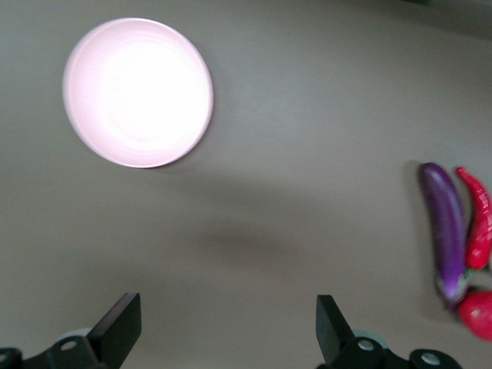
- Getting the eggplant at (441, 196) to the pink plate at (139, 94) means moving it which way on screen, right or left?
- Left
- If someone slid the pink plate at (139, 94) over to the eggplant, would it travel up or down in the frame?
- Down
